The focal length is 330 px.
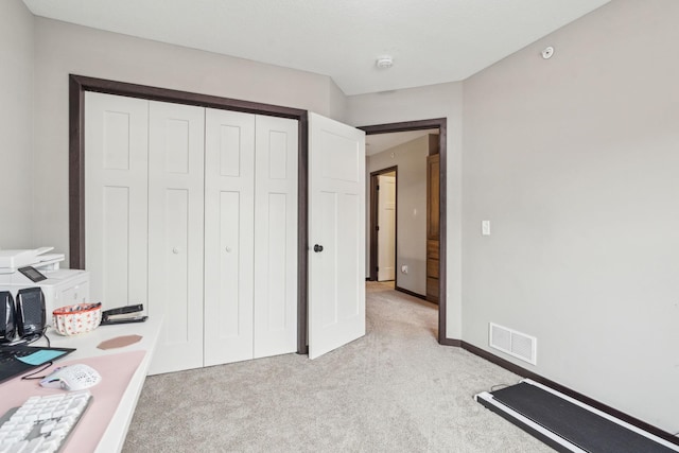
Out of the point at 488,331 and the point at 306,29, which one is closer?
the point at 306,29

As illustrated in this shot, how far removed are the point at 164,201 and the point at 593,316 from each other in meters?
2.95

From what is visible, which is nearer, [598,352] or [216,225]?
[598,352]

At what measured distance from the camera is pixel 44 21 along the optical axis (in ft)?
6.86

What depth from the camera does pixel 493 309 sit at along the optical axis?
8.79 ft

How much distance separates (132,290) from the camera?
2.34m

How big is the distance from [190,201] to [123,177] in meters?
0.45

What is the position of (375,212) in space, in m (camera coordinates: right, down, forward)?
(0.69, -0.27, 6.35)

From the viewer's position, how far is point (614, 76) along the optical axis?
6.19 ft

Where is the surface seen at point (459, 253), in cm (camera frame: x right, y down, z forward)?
(110, 24, 299)

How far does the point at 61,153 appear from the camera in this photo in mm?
2125

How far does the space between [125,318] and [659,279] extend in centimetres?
263

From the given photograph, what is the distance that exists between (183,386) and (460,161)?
9.34ft

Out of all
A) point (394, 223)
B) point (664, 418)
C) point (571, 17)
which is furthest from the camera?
point (394, 223)

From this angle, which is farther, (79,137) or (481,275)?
(481,275)

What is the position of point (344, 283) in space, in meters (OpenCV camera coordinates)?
(0.04, 0.52, 3.00)

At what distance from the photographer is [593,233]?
2.00 metres

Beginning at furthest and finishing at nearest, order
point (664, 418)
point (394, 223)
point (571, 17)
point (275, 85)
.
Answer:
point (394, 223) → point (275, 85) → point (571, 17) → point (664, 418)

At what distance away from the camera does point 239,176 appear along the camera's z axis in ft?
8.59

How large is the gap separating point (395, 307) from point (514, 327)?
202 cm

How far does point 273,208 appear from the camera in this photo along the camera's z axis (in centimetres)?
274

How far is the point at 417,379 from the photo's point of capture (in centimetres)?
236

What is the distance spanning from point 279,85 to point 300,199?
960mm
